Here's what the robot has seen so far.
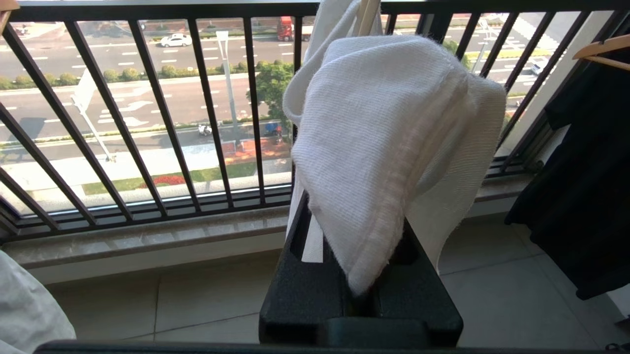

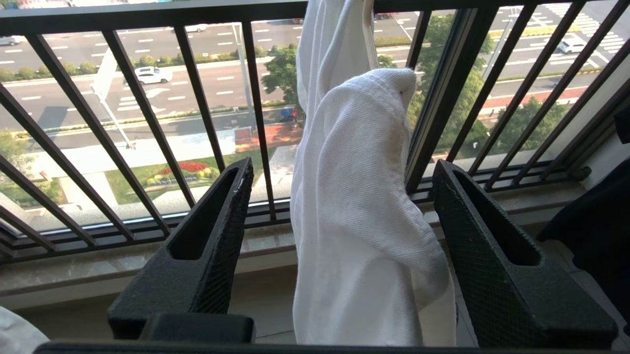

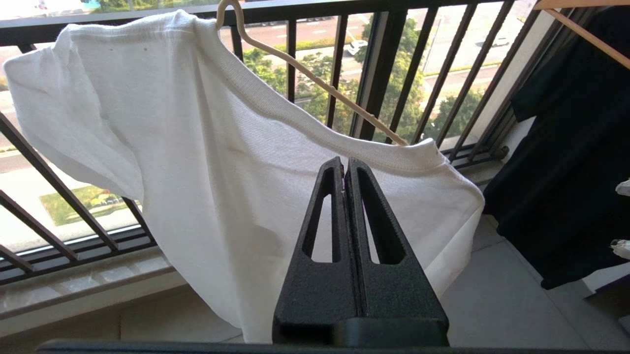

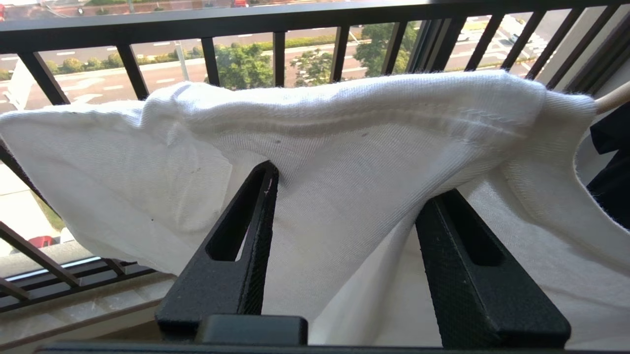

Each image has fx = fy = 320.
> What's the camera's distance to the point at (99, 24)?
0.37 m
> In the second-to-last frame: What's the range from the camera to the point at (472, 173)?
1.46 m
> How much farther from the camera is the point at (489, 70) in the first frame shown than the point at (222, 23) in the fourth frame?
0.68 m
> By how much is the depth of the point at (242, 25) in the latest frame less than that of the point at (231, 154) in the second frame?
0.45 m
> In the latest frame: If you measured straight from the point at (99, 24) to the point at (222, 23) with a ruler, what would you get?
0.14 m
